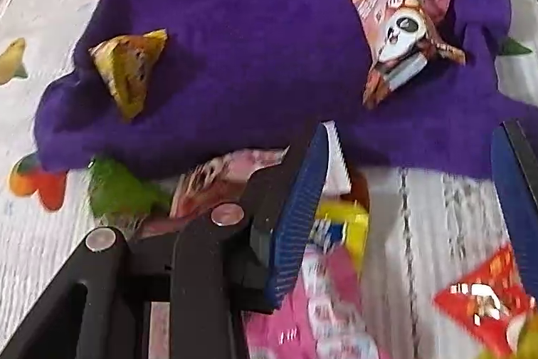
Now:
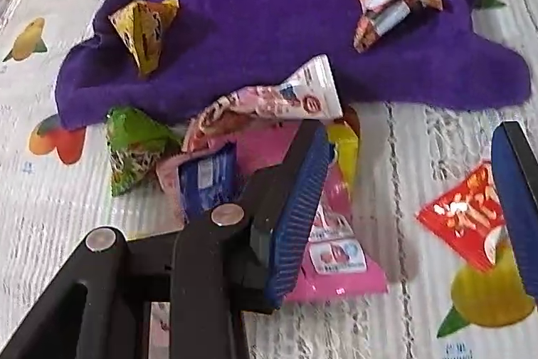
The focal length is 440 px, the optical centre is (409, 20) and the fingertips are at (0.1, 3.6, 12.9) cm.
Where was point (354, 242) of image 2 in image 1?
[365, 337]
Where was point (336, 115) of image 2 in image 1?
[343, 189]
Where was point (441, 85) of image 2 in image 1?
[460, 150]
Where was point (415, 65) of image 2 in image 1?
[432, 126]
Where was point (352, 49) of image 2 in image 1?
[361, 105]
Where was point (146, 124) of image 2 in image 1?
[129, 184]
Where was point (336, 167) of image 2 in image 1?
[343, 246]
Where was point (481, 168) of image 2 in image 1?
[505, 249]
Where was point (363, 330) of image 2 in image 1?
out of view
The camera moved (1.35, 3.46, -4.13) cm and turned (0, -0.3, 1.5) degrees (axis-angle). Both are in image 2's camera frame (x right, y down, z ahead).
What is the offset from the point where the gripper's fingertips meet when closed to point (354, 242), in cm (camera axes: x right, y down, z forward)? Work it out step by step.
Same point in image 1: (365, 337)
Lens distortion: too large to triangulate
Depth ≈ 21.0 cm
Right of the camera ≈ -2.9 cm
Down from the camera ≈ 11.7 cm
From the fingertips = (right, down, depth) − fingertips = (-2.9, 11.7, 21.0) − (0.1, 3.6, 12.9) = (-3.0, 8.1, 8.1) cm
Between the fingers? no
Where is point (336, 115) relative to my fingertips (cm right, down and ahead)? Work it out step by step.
Same point in image 1: (343, 189)
Lens distortion: too large to triangulate
Depth ≈ 26.9 cm
Right of the camera ≈ -4.6 cm
Down from the camera ≈ 5.9 cm
From the fingertips = (right, down, depth) − fingertips = (-4.6, 5.9, 26.9) − (0.1, 3.6, 12.9) = (-4.7, 2.3, 14.0) cm
Between the fingers? no
